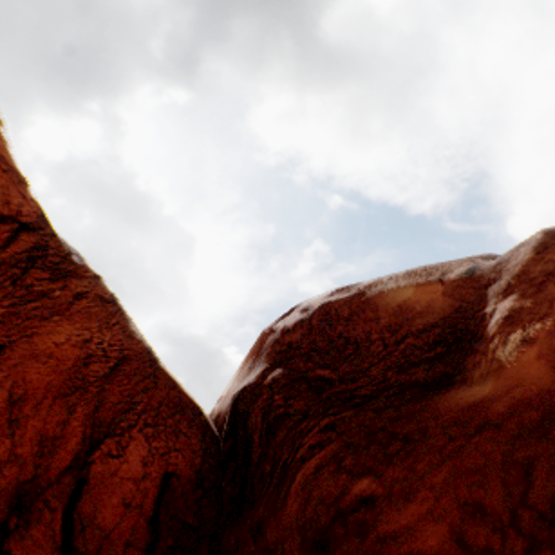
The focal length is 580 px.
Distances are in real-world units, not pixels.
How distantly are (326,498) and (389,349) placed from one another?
141 inches

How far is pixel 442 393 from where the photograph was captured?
944cm

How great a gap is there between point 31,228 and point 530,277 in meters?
8.96

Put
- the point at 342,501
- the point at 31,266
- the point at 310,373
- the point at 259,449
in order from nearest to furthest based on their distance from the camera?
1. the point at 342,501
2. the point at 31,266
3. the point at 259,449
4. the point at 310,373

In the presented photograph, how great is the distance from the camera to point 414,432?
8.80 m

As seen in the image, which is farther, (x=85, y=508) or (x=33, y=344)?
(x=33, y=344)

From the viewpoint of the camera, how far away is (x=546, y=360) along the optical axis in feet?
25.7

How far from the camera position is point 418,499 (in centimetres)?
773

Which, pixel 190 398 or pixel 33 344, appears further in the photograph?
pixel 190 398

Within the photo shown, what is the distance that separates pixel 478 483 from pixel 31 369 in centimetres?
723

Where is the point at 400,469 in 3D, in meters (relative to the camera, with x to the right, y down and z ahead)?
(1.87, 2.93, 8.38)

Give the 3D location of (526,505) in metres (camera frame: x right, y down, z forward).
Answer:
(3.00, 2.75, 6.46)

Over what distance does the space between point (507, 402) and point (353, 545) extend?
3.08m

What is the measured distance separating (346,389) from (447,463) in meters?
3.60

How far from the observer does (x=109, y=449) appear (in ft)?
32.7

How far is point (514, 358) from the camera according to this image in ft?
27.8

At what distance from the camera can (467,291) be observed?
10.9 metres

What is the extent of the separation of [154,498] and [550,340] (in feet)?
24.3

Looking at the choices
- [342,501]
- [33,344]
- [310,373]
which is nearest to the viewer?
[342,501]

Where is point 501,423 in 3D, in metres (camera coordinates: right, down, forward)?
(3.20, 2.11, 7.81)

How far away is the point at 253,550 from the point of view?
10.0 m

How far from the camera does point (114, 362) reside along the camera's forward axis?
11271mm

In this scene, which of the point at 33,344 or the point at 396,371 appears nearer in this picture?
the point at 33,344
